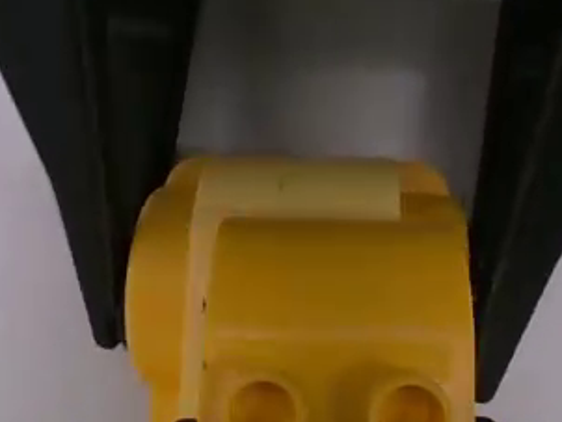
- estimated depth of pixel (x=226, y=281): 3.6 inches
- pixel (x=142, y=296) or pixel (x=456, y=382) in front: pixel (x=456, y=382)
- camera-to-pixel (x=287, y=318) distance: 3.4 inches
- range pixel (x=187, y=324) to pixel (x=287, y=318): 1.2 inches
- direct distance pixel (x=456, y=382)–pixel (x=142, y=296): 2.1 inches
